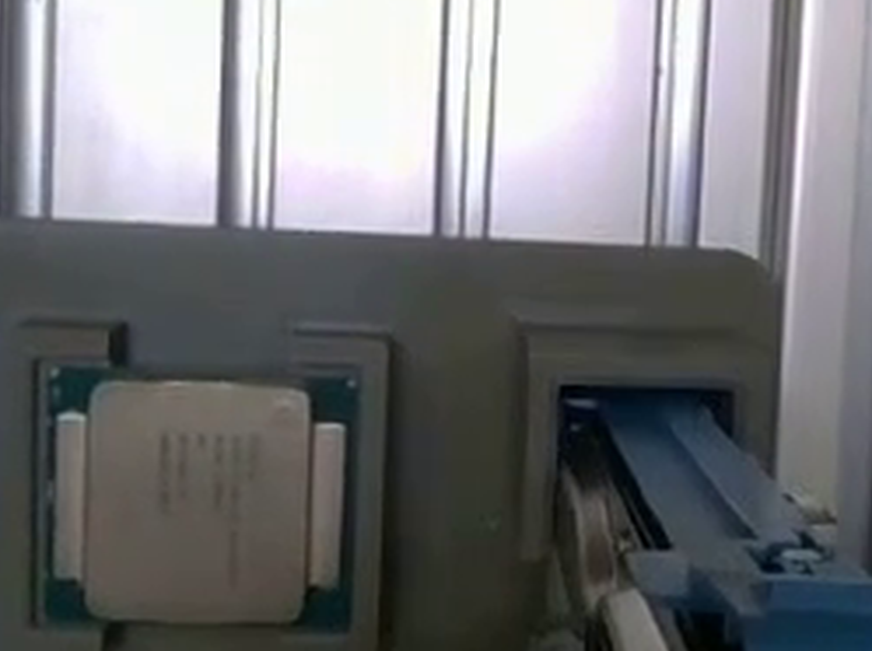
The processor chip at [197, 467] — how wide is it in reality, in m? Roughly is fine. 0.04
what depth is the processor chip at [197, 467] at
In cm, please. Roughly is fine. 24
